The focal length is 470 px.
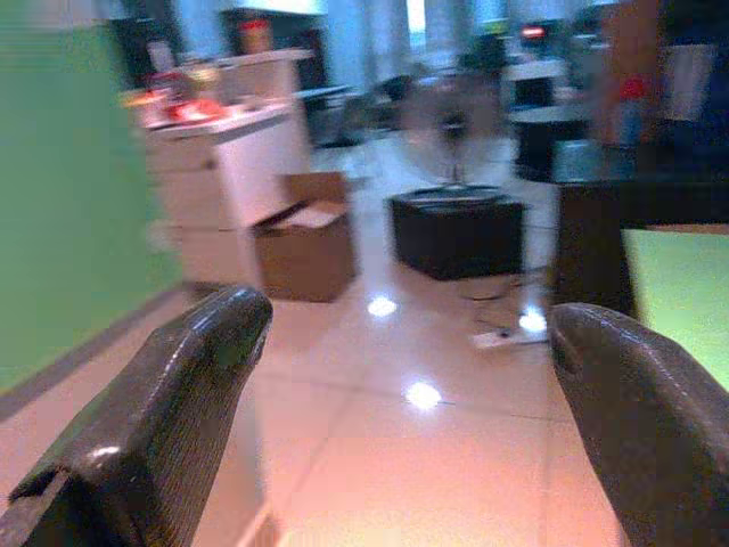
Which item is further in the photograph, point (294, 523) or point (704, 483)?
point (294, 523)

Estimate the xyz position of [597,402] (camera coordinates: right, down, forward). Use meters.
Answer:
(0.041, 0.023, 0.083)

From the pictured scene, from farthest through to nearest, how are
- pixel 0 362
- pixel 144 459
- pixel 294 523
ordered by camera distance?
pixel 294 523
pixel 0 362
pixel 144 459

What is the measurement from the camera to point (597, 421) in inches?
3.29

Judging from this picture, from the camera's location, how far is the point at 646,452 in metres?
0.070

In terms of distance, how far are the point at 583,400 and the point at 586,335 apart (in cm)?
1.2

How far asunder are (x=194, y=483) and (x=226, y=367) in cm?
1.9

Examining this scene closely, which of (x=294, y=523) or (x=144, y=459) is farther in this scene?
(x=294, y=523)

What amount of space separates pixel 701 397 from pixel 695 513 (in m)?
0.015

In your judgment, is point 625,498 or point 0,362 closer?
point 625,498

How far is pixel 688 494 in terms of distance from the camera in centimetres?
6.2

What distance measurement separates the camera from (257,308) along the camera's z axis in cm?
9.7

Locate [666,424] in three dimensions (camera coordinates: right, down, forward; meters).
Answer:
(0.042, 0.021, 0.065)

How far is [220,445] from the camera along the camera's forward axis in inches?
3.25

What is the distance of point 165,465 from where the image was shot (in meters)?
0.063

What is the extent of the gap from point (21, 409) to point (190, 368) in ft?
1.945

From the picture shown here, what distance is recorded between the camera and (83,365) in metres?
0.576

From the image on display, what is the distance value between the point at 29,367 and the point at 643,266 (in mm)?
805

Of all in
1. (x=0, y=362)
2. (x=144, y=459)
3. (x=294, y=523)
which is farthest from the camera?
(x=294, y=523)

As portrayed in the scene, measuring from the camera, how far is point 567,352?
0.094 meters

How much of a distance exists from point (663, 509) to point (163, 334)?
8.0 centimetres

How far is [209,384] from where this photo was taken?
0.075 meters

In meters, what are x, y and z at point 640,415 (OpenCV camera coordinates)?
(0.042, 0.022, 0.071)
